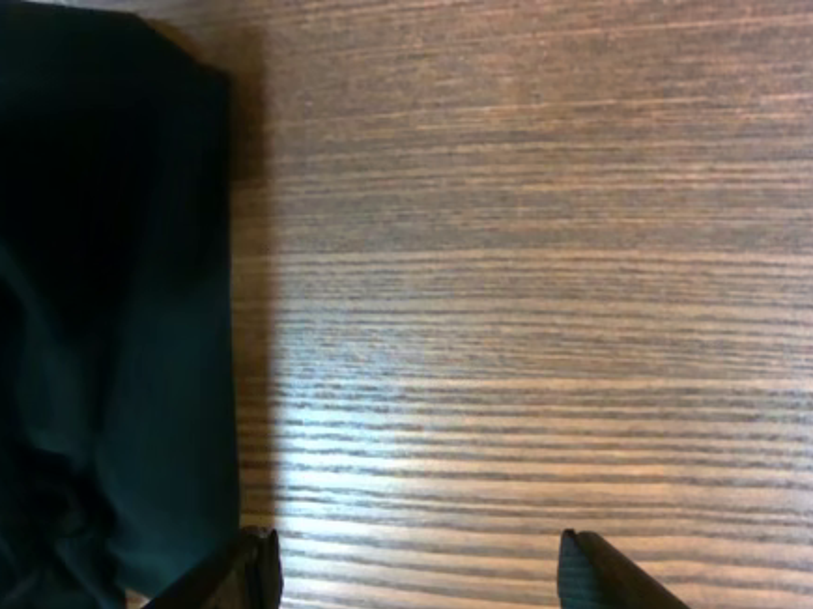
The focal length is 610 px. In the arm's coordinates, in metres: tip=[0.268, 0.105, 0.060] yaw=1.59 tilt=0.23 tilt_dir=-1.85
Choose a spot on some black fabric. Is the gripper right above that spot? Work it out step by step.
Black fabric: pixel (32, 451)
Where the gripper would land: (479, 374)
Offset right in the picture: about -0.143 m
Offset up in the picture: about -0.038 m
Picture right, in the arm's axes = (cos(yaw), sin(yaw)) = (cos(1.59), sin(1.59)) = (-0.019, 1.000)
Picture up, in the arm's axes = (-sin(yaw), cos(yaw)) = (-1.000, -0.019)
Move = offset right * picture right + offset up * picture up = -0.143 * (-0.019, 1.000) + (-0.038) * (-1.000, -0.019) = (0.041, -0.142) m
New position = tip + move = (0.268, 0.105) + (0.041, -0.142) = (0.309, -0.037) m
Length of the move = sqrt(0.041^2 + (-0.142)^2) = 0.148 m
Lined up (within 0.02 m)? 0.148 >= 0.02, so no
